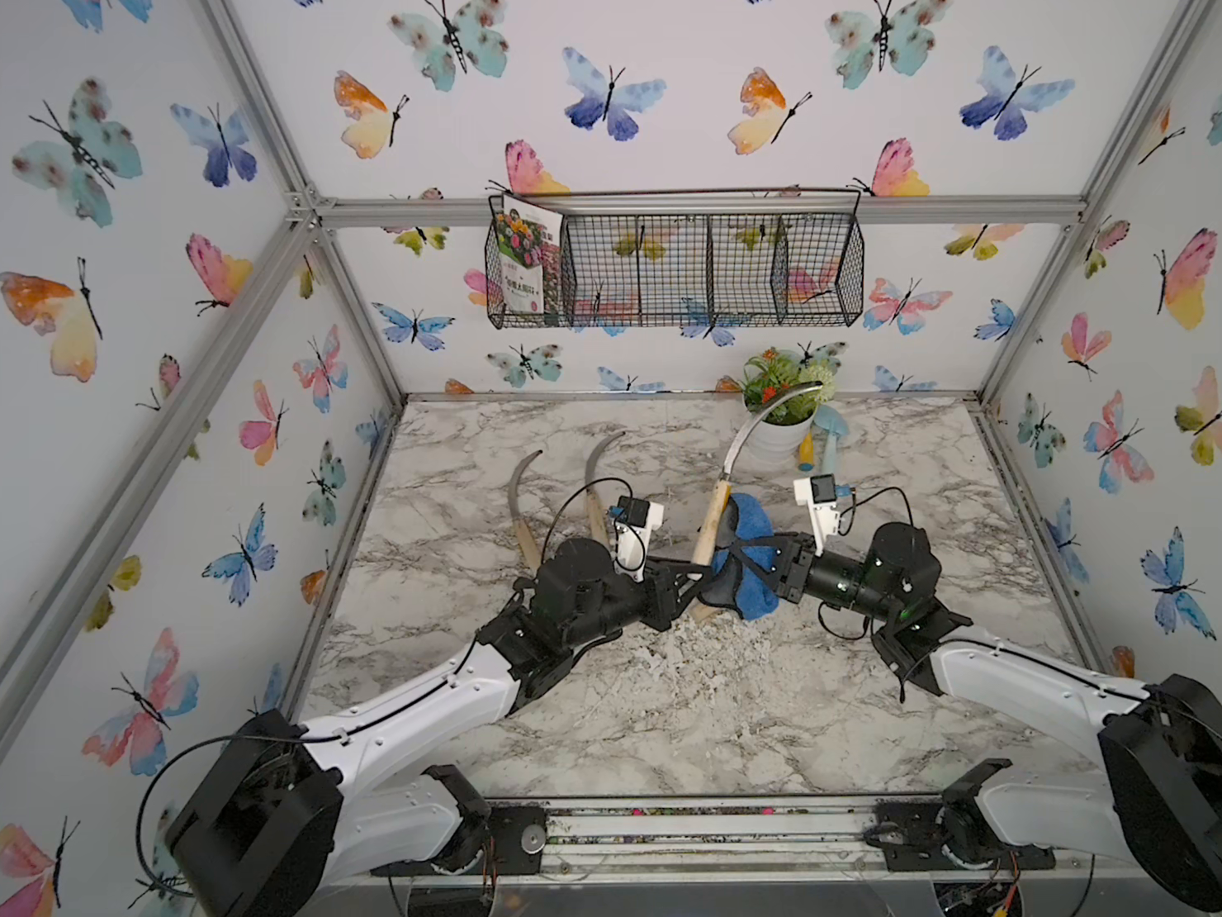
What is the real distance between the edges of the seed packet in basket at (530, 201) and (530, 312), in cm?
15.5
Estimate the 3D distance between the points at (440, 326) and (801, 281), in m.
0.65
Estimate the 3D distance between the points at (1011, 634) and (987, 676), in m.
0.44
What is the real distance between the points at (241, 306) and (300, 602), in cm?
46.1
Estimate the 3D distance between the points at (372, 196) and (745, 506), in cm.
73.4
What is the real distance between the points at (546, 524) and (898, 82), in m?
0.83
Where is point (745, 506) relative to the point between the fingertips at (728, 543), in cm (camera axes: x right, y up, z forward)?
2.1, 4.5, 0.1
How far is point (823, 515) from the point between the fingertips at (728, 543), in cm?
11.9
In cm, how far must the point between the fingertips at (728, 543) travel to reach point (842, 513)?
13.9
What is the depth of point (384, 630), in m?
0.93
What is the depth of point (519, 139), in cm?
90.0
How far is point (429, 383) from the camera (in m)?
1.25
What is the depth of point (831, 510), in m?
0.72
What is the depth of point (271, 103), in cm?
84.0
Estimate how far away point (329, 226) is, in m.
0.96
